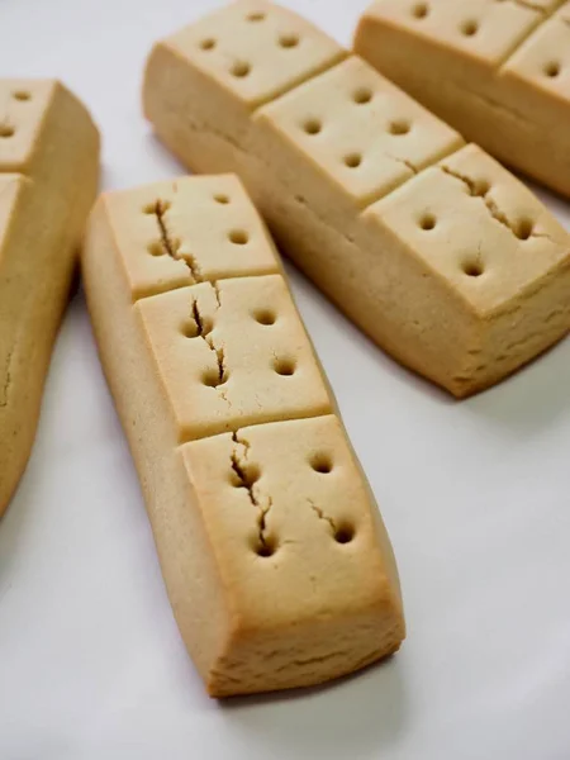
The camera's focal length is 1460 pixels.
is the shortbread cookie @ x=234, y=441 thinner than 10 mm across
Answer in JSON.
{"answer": false}
